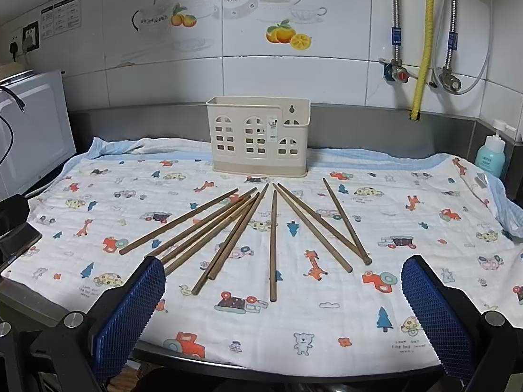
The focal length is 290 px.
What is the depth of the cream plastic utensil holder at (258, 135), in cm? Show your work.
Real span ≈ 18.7 cm
Edges: (211, 134), (307, 138)
Span in the image = sqrt((307 - 211)^2 + (138 - 134)^2) = 96 px
Depth = focal length * real span / span in the image = 290 * 18.7 / 96 = 56.5 cm
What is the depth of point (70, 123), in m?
0.677
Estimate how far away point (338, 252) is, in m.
0.376
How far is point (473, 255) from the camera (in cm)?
35.4
